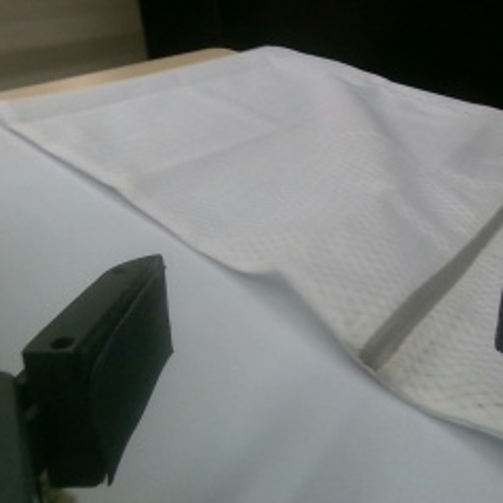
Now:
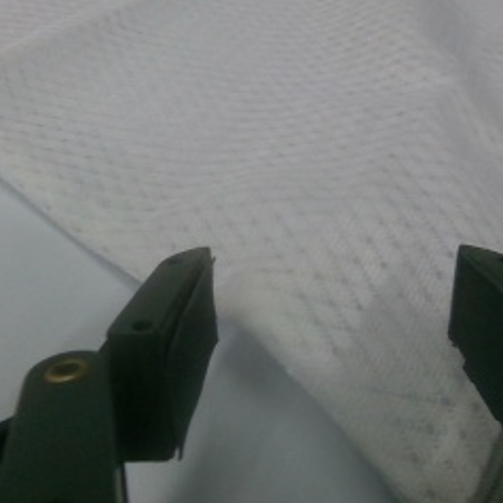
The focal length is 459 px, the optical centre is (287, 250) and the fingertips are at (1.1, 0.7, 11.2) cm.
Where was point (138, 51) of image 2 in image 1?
[226, 172]
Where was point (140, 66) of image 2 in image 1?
[227, 179]
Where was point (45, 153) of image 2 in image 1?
[180, 213]
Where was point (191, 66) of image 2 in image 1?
[257, 180]
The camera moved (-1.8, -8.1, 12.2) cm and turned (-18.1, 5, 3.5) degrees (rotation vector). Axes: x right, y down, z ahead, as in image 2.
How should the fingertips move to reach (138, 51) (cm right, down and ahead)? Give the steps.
Match in image 1: (226, 172)
Lens distortion: small
Corrected for the turn = (226, 172) rotated by (18.1, -5, -3.5) degrees = (165, 12)
Shift in y = 12 − 51 = -39 px
Pixels from centre = 12 − 250 = -238 px
Depth = (focal length × move down − pixels from centre × move ahead) ÷ shift = (459 × (-8.1) − (-238) × 12.2) ÷ (-39) = (-3717.9 − (-2903.6)) ÷ (-39) = -814.3 ÷ (-39) = 20.9 cm
Right of the camera = (x − centre x) × depth ÷ focal length = (138 − 287) × 20.9 ÷ 459 = -6.8 cm
Down from the camera = (y − centre y) × depth ÷ focal length = (51 − 250) × 20.9 ÷ 459 = -9.1 cm
From the fingertips = (right, down, depth) − fingertips = (-6.8, -9.1, 20.9) − (1.1, 0.7, 11.2) = (-7.9, -9.8, 9.7) cm
Would closing now pinch that exact spot? no
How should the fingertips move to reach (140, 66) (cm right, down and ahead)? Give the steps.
Match in image 1: (227, 179)
Lens distortion: small
Corrected for the turn = (227, 179) rotated by (18.1, -5, -3.5) degrees = (167, 20)
Shift in y = 20 − 66 = -46 px
Pixels from centre = 20 − 250 = -230 px
Depth = (focal length × move down − pixels from centre × move ahead) ÷ shift = (459 × (-8.1) − (-230) × 12.2) ÷ (-46) = (-3717.9 − (-2806)) ÷ (-46) = -911.9 ÷ (-46) = 19.8 cm
Right of the camera = (x − centre x) × depth ÷ focal length = (140 − 287) × 19.8 ÷ 459 = -6.3 cm
Down from the camera = (y − centre y) × depth ÷ focal length = (66 − 250) × 19.8 ÷ 459 = -7.9 cm
From the fingertips = (right, down, depth) − fingertips = (-6.3, -7.9, 19.8) − (1.1, 0.7, 11.2) = (-7.4, -8.6, 8.6) cm
Would closing now pinch that exact spot? no
